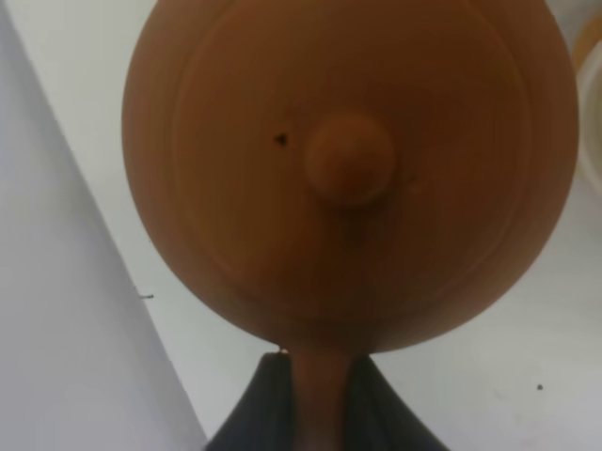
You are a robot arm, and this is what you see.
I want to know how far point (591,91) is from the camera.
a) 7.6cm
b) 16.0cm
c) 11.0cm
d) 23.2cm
b) 16.0cm

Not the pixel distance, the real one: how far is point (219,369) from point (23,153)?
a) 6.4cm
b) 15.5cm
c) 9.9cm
b) 15.5cm

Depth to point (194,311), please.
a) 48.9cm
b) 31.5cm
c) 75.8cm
b) 31.5cm

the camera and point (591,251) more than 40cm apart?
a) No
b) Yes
a) No

